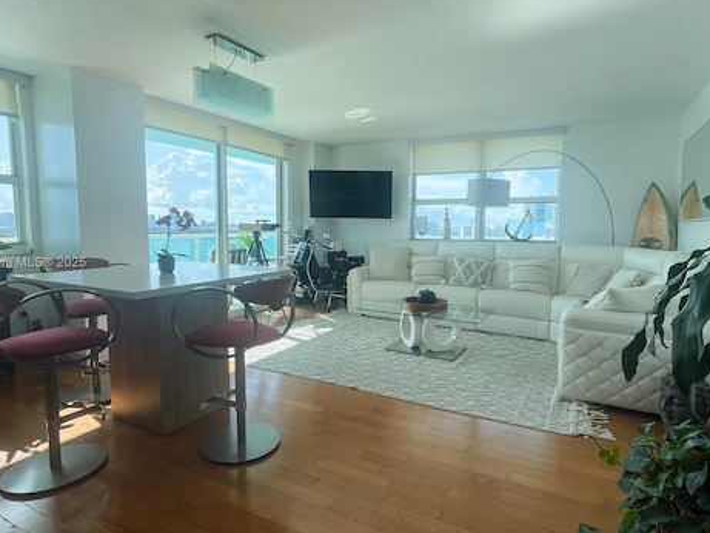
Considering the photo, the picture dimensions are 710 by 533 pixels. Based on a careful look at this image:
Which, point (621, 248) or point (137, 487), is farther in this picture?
point (621, 248)

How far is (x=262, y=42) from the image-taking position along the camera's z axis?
105 inches

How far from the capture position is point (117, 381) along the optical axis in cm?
245

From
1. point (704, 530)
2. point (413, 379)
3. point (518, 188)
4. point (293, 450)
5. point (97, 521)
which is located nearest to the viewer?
point (704, 530)

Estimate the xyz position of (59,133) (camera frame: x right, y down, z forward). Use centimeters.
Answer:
(-240, -109, 346)

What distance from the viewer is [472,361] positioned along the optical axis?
339 centimetres

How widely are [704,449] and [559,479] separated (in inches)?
33.8

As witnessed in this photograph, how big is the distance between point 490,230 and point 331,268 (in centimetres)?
225

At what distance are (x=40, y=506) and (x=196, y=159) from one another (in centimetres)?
384

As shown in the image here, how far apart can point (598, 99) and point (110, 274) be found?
14.0 ft

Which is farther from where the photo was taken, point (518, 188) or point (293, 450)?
point (518, 188)

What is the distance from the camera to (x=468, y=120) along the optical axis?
15.2 feet

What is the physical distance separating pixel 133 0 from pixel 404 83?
2015 millimetres

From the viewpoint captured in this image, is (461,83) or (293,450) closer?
(293,450)

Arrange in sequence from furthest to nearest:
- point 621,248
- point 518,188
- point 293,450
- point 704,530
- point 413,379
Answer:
point 518,188, point 621,248, point 413,379, point 293,450, point 704,530

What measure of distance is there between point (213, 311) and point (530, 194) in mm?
4156

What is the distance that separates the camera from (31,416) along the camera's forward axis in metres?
2.58

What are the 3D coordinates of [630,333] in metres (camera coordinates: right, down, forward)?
(1.69, 0.41, 2.33)

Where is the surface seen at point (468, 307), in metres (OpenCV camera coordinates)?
(1.25, 0.44, 4.25)

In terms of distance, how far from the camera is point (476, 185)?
439cm

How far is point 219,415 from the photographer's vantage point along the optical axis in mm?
2568

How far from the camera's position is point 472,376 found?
9.98 ft

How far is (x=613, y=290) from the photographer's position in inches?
101
